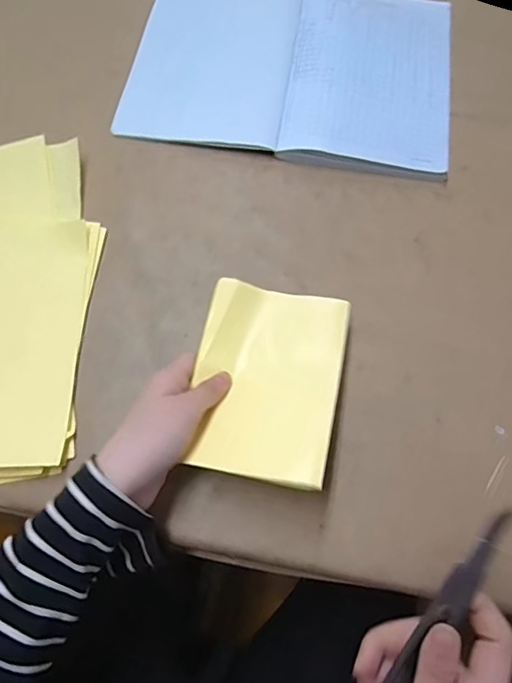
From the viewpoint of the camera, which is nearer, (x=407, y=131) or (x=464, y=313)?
(x=464, y=313)

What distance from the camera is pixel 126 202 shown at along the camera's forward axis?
0.49m

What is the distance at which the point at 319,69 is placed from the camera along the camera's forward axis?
542 millimetres

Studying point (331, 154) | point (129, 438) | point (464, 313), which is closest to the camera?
point (129, 438)

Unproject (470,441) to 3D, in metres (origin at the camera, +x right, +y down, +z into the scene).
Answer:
(0.170, 0.079, 0.406)

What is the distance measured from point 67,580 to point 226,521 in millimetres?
115

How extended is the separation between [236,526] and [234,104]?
0.41m

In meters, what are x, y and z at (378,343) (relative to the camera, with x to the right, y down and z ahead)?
(0.105, 0.002, 0.437)

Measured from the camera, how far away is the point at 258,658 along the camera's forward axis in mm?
523

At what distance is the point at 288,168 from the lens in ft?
1.66

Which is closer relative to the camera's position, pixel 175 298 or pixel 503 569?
pixel 503 569

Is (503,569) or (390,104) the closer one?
(503,569)

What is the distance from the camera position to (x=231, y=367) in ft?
1.30

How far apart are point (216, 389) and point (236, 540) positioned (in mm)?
113

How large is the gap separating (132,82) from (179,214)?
16.8 centimetres

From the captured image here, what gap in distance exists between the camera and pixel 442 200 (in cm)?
49.5

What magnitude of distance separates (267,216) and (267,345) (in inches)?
5.86

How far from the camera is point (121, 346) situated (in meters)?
0.43

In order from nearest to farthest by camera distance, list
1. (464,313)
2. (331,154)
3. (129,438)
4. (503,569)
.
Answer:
(129,438) → (503,569) → (464,313) → (331,154)

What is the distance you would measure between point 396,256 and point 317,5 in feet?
1.06

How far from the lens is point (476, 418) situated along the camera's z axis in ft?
1.35

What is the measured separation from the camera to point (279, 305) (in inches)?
16.02

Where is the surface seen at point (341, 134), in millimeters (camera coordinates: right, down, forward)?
(86, -208, 515)
